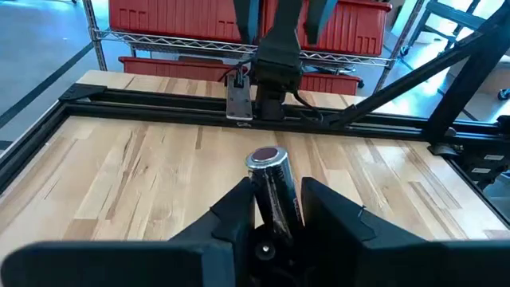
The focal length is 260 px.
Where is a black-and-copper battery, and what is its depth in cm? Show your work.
Position in the image: (268, 163)
Opposite edges: (264, 148), (285, 243)
Apparent size = sqrt((285 - 264)^2 + (243 - 148)^2) = 97 px
Actual size ≈ 3.4 cm
Depth = focal length * actual size / apparent size = 260 * 3.4 / 97 = 9.1 cm
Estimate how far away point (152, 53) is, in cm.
113.4
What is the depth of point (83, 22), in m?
2.87
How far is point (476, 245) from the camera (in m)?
0.04
